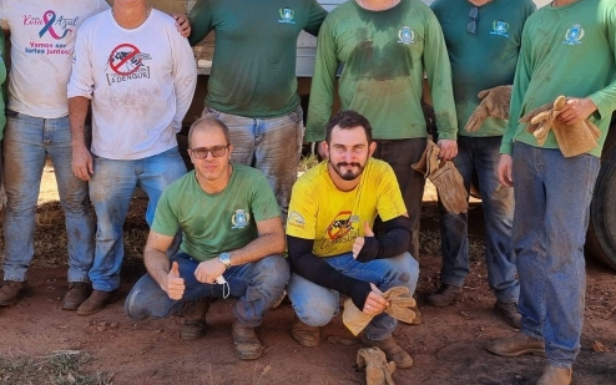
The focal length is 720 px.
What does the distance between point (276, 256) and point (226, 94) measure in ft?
3.04

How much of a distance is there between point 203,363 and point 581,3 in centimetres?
228

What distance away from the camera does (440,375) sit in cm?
338

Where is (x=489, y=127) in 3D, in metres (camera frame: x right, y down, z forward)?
(0.96, -0.34, 3.83)

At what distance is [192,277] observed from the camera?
3.39m

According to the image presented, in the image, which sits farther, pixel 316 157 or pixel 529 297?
pixel 316 157

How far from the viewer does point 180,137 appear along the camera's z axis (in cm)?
461

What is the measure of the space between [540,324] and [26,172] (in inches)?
107

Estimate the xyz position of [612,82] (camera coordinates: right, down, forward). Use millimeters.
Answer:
(1214, -439, 2898)

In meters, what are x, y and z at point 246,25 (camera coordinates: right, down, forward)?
(-0.32, -0.86, 3.66)

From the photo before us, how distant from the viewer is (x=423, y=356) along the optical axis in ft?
11.7

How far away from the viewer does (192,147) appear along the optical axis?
3.23 m

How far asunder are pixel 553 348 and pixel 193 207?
1.71 m

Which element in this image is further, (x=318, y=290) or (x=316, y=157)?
(x=316, y=157)

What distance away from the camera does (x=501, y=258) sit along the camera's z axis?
4012mm

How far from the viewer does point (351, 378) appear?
329 cm

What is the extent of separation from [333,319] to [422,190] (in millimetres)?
848

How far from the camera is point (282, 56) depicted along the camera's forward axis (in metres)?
3.74

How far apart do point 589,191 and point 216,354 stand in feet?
5.99

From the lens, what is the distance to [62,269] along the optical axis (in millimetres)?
4621
